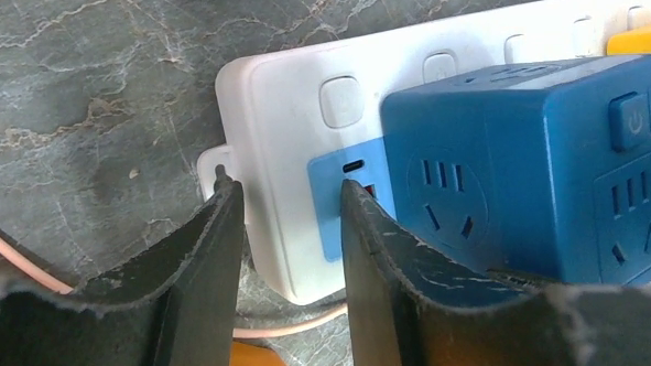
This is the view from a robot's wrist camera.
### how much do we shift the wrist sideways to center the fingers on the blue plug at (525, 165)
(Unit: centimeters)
5.5 centimetres to the right

